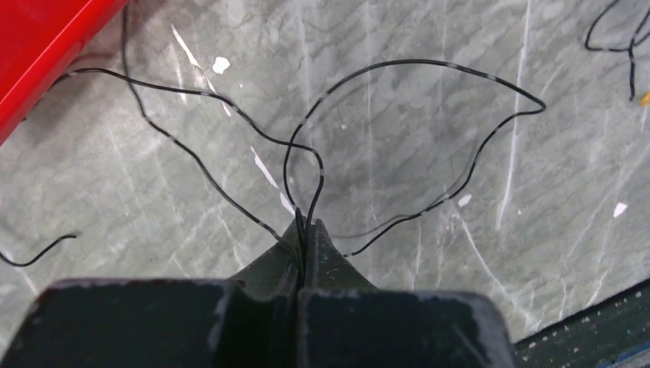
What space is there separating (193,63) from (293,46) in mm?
42

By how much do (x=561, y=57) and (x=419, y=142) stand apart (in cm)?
8.0

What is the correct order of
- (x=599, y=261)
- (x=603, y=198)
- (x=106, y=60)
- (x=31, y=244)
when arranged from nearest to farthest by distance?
1. (x=106, y=60)
2. (x=31, y=244)
3. (x=603, y=198)
4. (x=599, y=261)

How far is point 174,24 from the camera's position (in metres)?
0.132

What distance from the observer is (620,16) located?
0.512 feet

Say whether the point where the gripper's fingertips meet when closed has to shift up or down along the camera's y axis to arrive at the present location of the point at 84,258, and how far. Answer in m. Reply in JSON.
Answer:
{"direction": "down", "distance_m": 0.019}

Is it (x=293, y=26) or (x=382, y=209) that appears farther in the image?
(x=382, y=209)

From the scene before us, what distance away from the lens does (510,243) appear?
201 millimetres

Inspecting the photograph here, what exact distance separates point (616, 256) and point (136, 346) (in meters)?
0.286

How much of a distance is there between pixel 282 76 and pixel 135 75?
0.200ft

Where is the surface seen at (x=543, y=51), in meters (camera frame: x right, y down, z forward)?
(0.105, -0.065, 0.157)

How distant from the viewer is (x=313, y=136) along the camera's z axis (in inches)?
6.20

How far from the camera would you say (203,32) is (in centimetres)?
13.4

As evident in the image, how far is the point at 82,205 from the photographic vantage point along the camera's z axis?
15.5cm

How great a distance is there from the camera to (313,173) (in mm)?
165

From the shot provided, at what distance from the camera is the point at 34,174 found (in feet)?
0.479

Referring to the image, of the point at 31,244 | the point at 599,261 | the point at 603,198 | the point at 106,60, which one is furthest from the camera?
the point at 599,261

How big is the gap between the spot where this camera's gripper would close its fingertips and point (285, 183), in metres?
0.028

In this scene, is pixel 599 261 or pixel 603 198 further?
pixel 599 261

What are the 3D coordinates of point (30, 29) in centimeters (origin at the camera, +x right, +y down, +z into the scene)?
(-8.5, -4.5, 9.5)

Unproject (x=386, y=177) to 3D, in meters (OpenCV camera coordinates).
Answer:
(0.032, -0.004, 0.172)

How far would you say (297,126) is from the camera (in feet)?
0.508

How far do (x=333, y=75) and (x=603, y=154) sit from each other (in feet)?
0.532

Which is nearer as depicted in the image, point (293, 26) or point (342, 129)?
point (293, 26)

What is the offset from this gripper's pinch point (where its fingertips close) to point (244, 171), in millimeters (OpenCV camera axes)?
(-32, -25, 10)

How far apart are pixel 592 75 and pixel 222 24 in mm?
180

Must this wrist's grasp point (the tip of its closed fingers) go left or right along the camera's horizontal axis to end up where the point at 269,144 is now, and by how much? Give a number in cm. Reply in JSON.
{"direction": "left", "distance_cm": 2.0}
